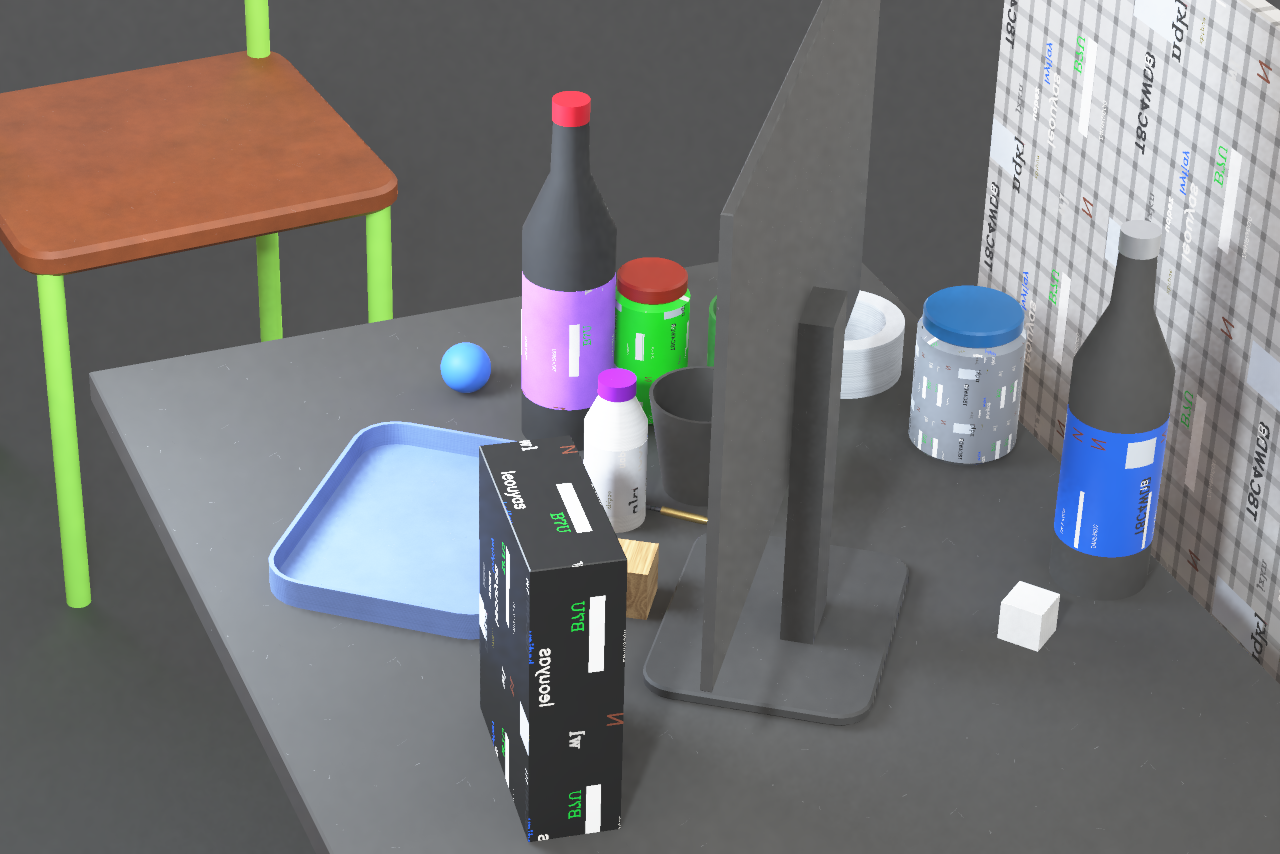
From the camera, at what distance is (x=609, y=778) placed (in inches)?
79.55

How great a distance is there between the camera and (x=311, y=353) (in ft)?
8.497

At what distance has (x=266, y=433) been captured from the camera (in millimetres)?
2476

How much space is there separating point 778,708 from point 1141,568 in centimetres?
33.2

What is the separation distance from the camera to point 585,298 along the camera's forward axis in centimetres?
239.0

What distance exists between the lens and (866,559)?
7.609 ft

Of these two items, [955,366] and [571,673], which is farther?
[955,366]

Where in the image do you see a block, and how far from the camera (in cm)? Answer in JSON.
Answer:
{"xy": [1028, 616], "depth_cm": 222.6}

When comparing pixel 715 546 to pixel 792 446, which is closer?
pixel 715 546

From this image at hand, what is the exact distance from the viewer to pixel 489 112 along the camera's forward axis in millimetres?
4578

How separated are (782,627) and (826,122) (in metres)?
0.385

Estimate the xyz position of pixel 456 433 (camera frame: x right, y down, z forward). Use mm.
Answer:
(-150, 5, 2440)

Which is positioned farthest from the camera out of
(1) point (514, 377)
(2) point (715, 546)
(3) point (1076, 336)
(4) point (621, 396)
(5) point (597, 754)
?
(3) point (1076, 336)

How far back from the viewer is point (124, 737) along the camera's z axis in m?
3.225

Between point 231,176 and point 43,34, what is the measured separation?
1.553 metres

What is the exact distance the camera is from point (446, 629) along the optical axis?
223.2cm

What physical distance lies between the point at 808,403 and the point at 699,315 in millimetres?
558

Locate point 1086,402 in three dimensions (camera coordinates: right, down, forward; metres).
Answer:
(0.331, -0.018, 2.221)

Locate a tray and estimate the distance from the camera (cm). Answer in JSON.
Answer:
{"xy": [391, 533], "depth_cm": 234.7}
